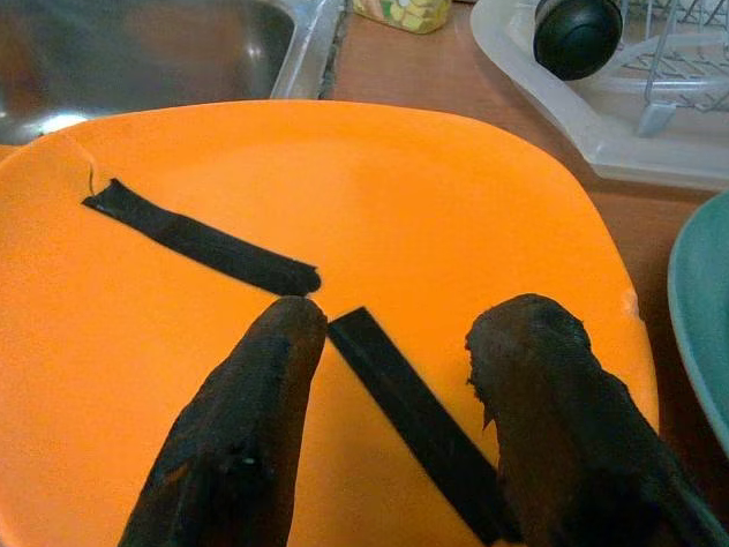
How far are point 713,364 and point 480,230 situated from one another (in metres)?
0.087

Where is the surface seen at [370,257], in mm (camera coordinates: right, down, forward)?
(2, -6, 172)

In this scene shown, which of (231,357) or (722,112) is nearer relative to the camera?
(231,357)

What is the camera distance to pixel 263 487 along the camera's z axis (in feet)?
0.201

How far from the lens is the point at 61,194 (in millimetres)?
168

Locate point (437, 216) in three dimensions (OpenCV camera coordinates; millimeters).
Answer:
(30, -23, 190)

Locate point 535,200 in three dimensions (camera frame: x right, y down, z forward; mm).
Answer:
(72, -31, 196)

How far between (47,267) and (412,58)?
0.912ft

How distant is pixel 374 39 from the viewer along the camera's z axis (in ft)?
1.156

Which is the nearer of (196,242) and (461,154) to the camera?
(196,242)

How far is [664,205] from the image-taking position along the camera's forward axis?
0.218m

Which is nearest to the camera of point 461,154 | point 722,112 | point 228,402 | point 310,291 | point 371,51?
point 228,402

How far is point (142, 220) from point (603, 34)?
0.828 feet

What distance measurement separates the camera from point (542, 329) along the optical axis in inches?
3.20

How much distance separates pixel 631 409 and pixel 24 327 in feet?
0.491

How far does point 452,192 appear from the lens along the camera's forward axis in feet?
0.657

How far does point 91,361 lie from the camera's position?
131mm

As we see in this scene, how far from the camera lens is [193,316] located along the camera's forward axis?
148mm

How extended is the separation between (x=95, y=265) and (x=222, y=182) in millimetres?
59

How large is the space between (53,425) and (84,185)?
0.096 metres

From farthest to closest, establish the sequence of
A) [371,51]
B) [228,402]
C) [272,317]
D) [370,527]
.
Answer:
1. [371,51]
2. [370,527]
3. [272,317]
4. [228,402]

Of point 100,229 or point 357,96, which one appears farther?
point 357,96

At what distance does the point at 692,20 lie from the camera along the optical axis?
34.8 cm
